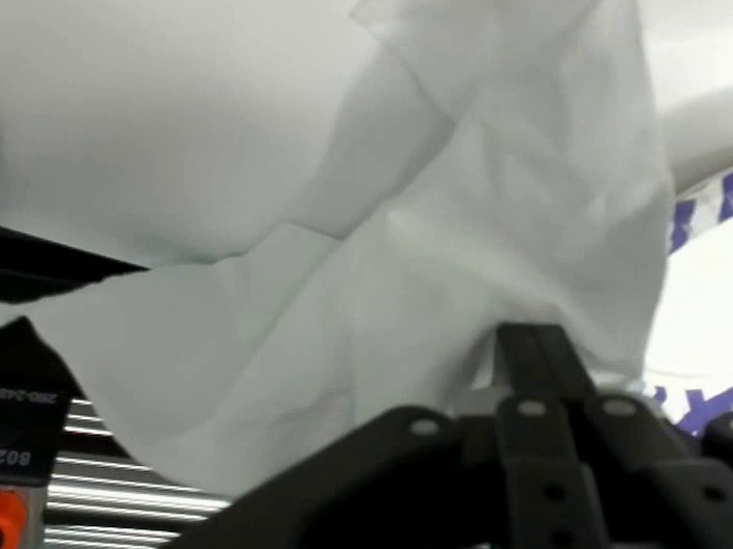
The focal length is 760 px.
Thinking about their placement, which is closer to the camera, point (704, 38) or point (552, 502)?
point (552, 502)

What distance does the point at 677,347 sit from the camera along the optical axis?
10.53 inches

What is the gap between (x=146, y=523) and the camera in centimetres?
26.0

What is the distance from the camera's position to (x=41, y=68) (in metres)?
0.19

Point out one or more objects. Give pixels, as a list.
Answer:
- tissue (446, 257)

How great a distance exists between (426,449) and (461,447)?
1.1 cm

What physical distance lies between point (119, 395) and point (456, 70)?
0.12 meters

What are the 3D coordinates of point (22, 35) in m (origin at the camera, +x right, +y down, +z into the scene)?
(-0.080, -0.056, 0.182)

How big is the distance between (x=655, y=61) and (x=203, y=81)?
0.12 m

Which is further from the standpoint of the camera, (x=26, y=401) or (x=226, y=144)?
(x=26, y=401)

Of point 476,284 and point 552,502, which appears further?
point 476,284

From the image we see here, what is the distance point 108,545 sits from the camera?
0.880 ft

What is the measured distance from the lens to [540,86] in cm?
17.3

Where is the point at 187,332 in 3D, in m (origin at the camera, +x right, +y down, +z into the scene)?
(-0.048, 0.016, 0.209)

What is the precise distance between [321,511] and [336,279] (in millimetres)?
113

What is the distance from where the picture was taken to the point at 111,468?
9.88 inches

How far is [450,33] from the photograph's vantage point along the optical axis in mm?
182

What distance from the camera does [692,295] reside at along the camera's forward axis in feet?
0.84
